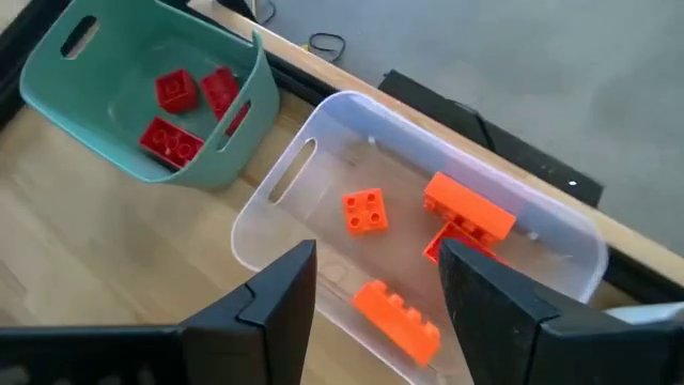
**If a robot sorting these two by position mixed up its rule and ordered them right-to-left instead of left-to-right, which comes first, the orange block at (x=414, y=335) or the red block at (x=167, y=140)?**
the orange block

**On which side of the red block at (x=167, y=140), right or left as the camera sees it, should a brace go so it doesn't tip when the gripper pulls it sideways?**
right

